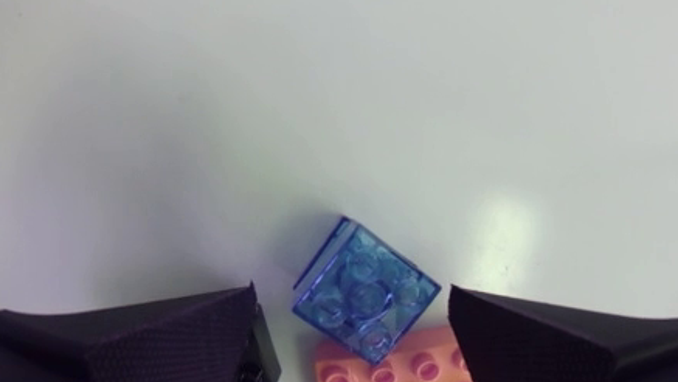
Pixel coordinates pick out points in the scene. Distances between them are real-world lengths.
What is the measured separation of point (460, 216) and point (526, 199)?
0.104 ft

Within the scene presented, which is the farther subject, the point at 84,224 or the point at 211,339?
the point at 84,224

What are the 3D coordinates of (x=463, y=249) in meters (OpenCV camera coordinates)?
(0.049, 0.023, 0.133)

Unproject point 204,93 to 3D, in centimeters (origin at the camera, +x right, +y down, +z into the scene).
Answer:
(-5.7, -4.1, 13.8)

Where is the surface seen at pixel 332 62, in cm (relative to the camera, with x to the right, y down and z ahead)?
(-0.3, -5.2, 13.8)

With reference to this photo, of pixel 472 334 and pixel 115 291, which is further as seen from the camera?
pixel 115 291

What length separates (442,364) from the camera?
0.111m

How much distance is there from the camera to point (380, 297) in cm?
9.3

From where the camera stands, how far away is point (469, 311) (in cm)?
9.5

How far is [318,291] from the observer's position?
0.094 meters

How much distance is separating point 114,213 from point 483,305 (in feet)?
0.494

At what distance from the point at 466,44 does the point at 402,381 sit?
139 mm

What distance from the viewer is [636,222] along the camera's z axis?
13.3cm

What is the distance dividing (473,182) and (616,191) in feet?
0.266

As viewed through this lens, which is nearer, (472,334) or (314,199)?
(472,334)

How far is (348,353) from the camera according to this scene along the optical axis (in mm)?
117

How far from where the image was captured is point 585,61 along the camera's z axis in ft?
0.452

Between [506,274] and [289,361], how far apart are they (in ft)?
0.317

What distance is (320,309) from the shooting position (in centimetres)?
9.4

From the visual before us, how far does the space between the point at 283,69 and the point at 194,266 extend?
88mm

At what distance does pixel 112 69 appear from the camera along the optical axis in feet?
0.460
